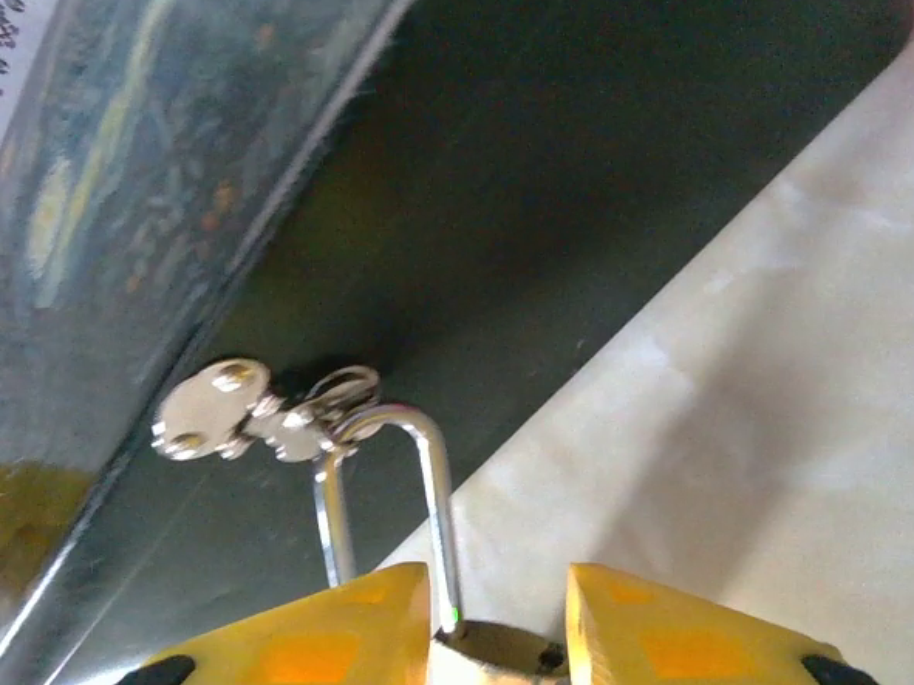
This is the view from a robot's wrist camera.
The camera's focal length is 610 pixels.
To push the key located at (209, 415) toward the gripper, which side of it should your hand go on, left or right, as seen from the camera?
Left
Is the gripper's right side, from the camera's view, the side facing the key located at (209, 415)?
No
